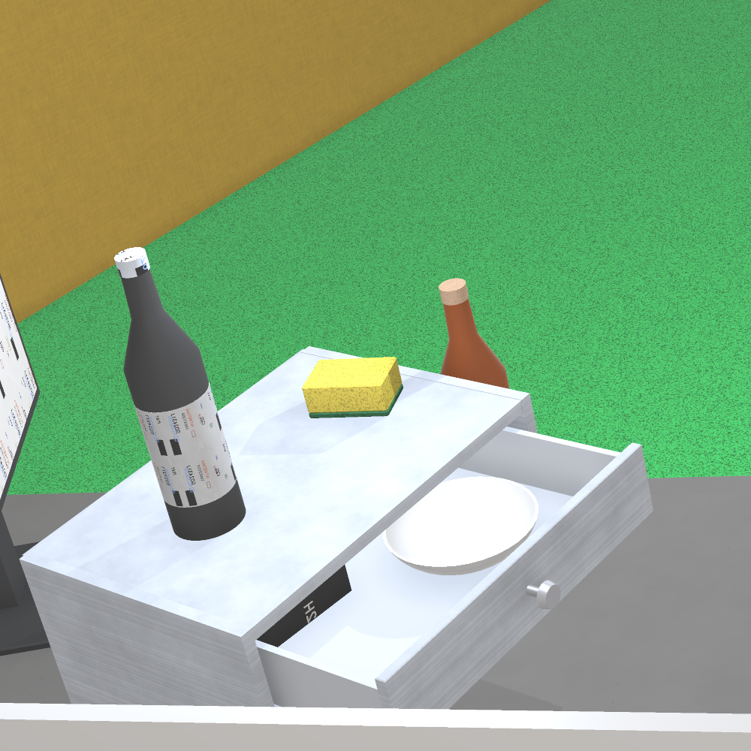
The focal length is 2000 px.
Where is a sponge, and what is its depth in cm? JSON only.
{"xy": [353, 387], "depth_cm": 212.2}
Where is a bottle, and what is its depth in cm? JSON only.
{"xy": [176, 412], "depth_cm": 192.1}
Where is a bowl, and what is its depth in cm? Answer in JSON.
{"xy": [463, 526], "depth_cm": 208.2}
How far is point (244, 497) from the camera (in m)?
2.045
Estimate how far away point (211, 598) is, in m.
1.896
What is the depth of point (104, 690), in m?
2.056
